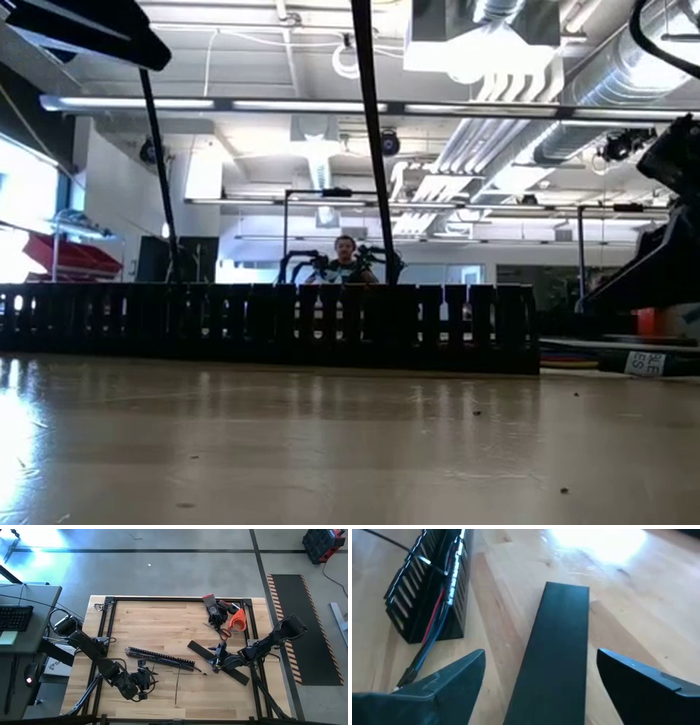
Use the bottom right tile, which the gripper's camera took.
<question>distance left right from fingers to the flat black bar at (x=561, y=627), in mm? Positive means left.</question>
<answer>-22</answer>
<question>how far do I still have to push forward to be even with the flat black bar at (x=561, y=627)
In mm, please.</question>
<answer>56</answer>
